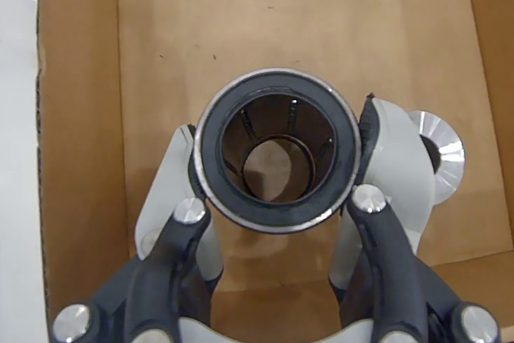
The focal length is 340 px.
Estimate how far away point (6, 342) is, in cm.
15.9
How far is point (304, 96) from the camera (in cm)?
11.2
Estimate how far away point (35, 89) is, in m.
0.11
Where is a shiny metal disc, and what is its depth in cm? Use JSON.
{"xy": [442, 144], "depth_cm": 13.2}
